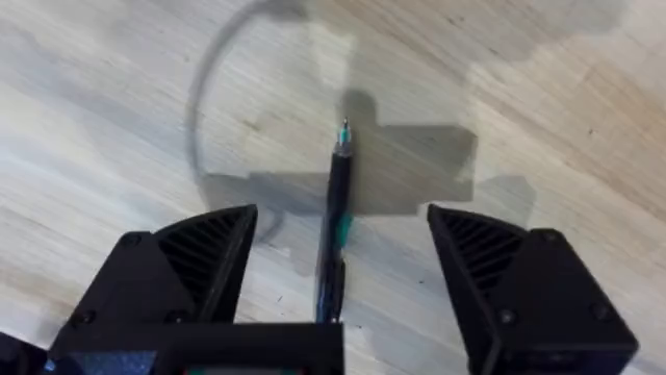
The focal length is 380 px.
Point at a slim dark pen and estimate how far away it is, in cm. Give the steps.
Location: (336, 220)
Edges: (323, 219), (349, 221)
Size in pixels = √((349 − 323)² + (221 − 219)²) = 26 px
Real size ≈ 1.6 cm
Distance = focal length × real size ÷ size in pixels = 380 × 1.6 ÷ 26 = 23.4 cm
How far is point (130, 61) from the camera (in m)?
0.194
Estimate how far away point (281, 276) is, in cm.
24.7
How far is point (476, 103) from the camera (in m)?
0.195
